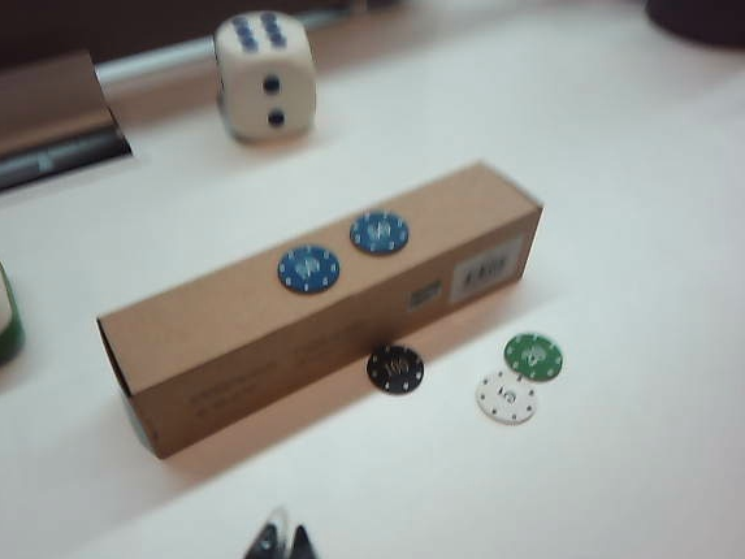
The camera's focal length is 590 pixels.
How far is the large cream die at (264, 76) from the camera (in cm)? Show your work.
Physical span: about 8.5 cm
Opposite edges: (219, 80), (315, 72)
Span in the image = sqrt((315 - 219)^2 + (80 - 72)^2) = 96 px
Depth = focal length * physical span / span in the image = 590 * 8.5 / 96 = 52.2 cm
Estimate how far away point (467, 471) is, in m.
0.354
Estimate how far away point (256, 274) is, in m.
0.365
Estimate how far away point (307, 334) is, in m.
0.357
